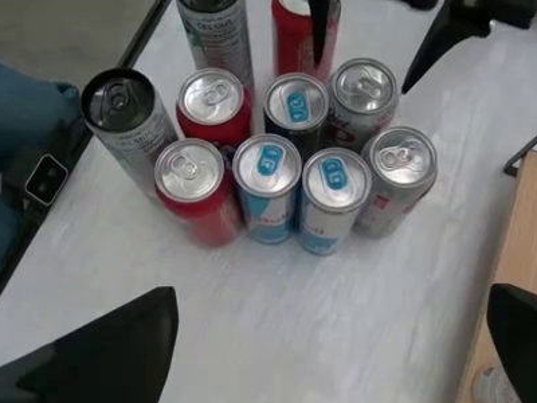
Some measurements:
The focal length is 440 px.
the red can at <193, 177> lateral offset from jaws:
left by 8.5 centimetres
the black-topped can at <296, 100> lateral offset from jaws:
left by 0.6 centimetres
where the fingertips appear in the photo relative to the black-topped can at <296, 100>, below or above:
below
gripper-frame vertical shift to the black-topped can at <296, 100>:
up by 3.8 centimetres
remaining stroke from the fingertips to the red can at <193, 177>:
23.5 centimetres
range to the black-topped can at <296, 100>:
34.4 centimetres
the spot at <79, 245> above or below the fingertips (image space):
above
